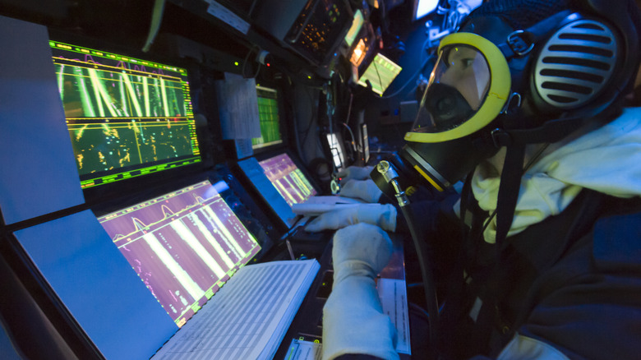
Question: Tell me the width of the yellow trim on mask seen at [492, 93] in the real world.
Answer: That'd be about 15.1 centimetres.

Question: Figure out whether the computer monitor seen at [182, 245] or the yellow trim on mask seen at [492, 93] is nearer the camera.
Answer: The yellow trim on mask is closer.

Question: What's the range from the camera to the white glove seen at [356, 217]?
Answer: Maybe 68.1 centimetres.

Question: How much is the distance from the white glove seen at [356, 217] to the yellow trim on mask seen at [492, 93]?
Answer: It's about 37.6 centimetres.

